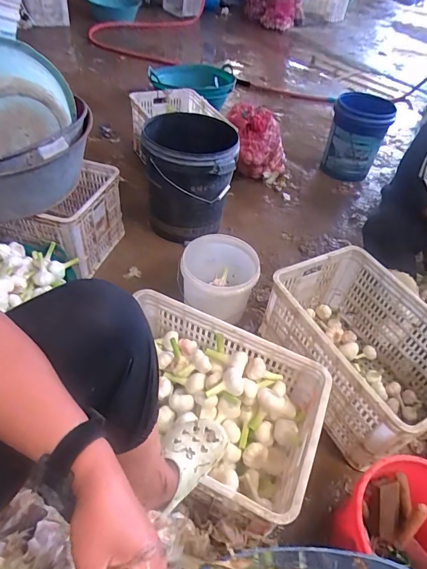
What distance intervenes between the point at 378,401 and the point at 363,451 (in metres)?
0.194

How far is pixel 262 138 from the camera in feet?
6.025

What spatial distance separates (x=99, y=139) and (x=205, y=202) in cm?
123.9

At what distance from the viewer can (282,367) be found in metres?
0.934

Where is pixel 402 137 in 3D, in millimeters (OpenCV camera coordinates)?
(1284, -998, 2515)

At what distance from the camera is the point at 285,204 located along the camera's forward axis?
6.240 ft

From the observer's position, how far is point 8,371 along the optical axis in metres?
0.345

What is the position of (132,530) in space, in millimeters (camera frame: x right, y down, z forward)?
(-67, 203, 307)

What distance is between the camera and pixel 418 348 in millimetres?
1109

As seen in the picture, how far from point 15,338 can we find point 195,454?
16.44 inches

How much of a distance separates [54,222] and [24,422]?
984 millimetres

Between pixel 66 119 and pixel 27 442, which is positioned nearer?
pixel 27 442

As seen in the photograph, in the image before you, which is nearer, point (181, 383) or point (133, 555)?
point (133, 555)

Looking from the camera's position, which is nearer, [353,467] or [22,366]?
[22,366]

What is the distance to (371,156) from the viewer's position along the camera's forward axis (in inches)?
78.23

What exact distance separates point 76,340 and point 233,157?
1106 millimetres

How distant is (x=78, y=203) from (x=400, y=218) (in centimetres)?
132.6

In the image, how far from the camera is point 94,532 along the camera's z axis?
0.991 ft

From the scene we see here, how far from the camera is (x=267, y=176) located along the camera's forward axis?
205.0 centimetres

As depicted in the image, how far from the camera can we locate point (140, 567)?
0.290 m

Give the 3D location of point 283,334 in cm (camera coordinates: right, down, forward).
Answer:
(21.4, 15.3, 113.9)

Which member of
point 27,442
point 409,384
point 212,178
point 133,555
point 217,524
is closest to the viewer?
point 133,555

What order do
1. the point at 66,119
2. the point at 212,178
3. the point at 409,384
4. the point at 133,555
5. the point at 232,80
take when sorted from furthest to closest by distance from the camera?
1. the point at 232,80
2. the point at 212,178
3. the point at 409,384
4. the point at 66,119
5. the point at 133,555
